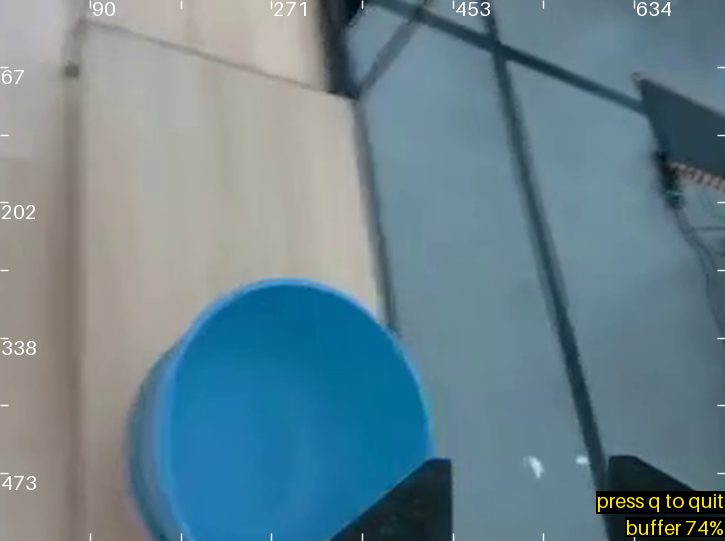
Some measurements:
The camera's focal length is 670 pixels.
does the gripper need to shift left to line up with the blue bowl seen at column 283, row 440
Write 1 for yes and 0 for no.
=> 1
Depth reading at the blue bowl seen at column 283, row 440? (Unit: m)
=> Approx. 0.373 m
